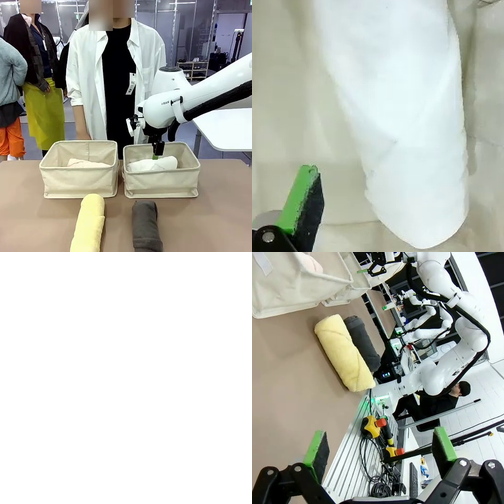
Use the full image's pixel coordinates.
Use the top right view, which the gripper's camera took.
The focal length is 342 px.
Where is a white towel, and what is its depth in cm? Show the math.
Location: (399, 95)
Opposite edges: (341, 107), (461, 83)
Span in the image = √((461 − 341)² + (107 − 83)²) = 122 px
Actual span ≈ 7.7 cm
Distance from the camera = focal length × actual span / span in the image = 342 × 7.7 / 122 = 21.6 cm
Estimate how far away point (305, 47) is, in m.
0.246
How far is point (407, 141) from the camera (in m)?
0.210
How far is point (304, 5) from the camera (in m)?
0.235
